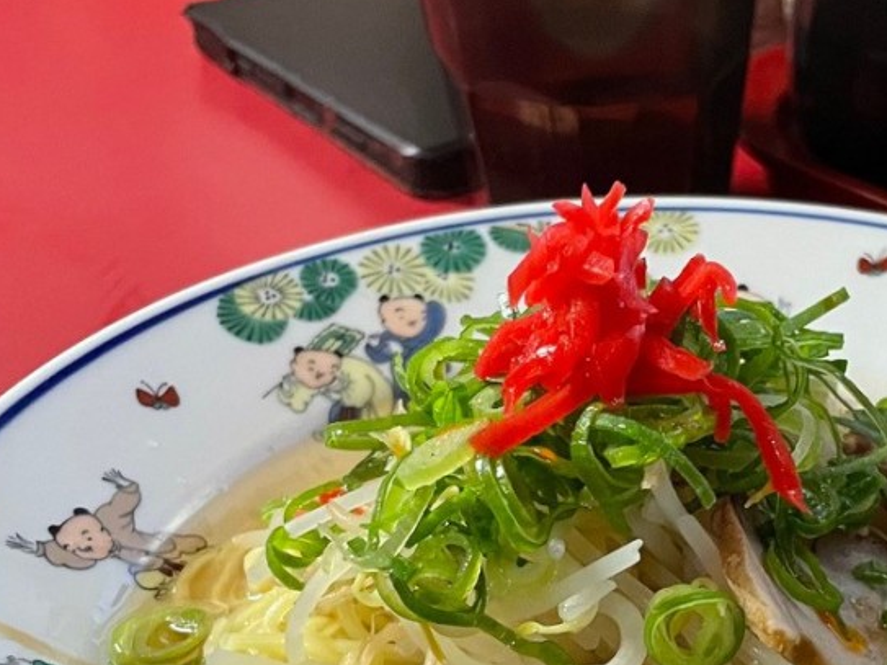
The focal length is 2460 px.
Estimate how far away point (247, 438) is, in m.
0.464
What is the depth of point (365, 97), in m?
0.594
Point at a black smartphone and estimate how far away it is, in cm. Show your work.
Pixel: (350, 69)
Edges: (193, 2), (477, 159)
Size in the image = sqrt((477 - 193)**2 + (159 - 2)**2) = 325 px
Physical size ~ 8.1 cm
Depth = focal length * physical size / size in the image = 2460 * 8.1 / 325 = 61.3 cm
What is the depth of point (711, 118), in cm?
53.9
